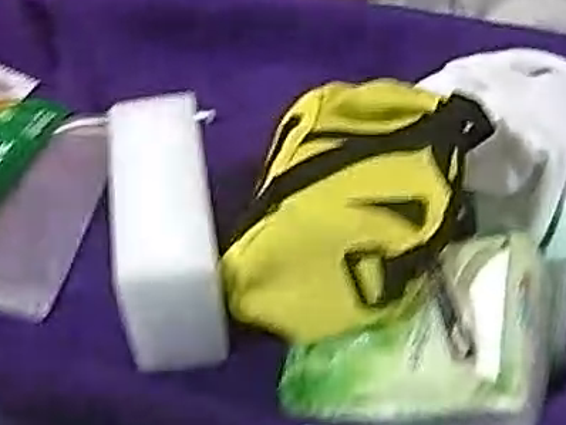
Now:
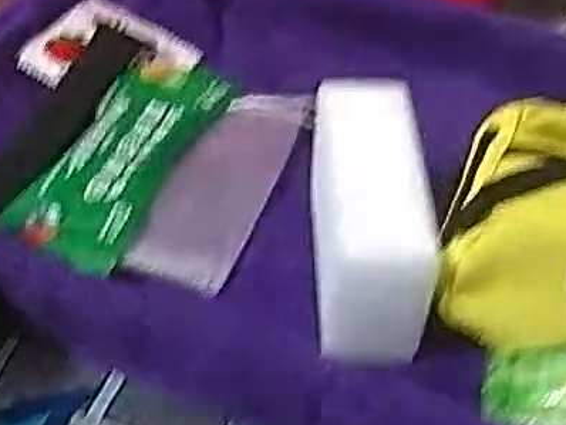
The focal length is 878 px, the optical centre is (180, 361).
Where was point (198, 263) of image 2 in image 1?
[24, 293]
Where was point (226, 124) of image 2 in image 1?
[51, 150]
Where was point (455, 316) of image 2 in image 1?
[249, 314]
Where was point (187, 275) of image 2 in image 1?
[14, 305]
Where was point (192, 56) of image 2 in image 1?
[26, 84]
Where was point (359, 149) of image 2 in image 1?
[139, 170]
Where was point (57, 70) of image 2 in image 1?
out of view
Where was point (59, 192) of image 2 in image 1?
out of view
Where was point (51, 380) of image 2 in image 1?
out of view
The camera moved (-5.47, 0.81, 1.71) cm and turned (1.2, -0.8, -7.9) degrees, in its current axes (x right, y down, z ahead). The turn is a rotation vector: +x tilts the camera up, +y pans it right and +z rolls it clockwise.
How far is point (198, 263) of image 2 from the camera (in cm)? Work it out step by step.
Match in image 1: (24, 293)
Lens distortion: small
Without the rotation = (24, 293) rotated by (-1.2, 0.8, 7.9) degrees = (46, 292)
Parallax in x = 46 - 198 = -152 px
Pixels from centre = 46 - 180 = -134 px
Depth = (focal length * move right - pixels from centre * move ahead) / parallax = (878 * (-5.47) - (-134) * 1.71) / (-152) = (-4802.66 - (-229.14)) / (-152) = -4573.52 / (-152) = 30.1 cm
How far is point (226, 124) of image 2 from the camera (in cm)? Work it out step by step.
Match in image 1: (51, 150)
Lens distortion: too large to triangulate
Depth: about 34.2 cm
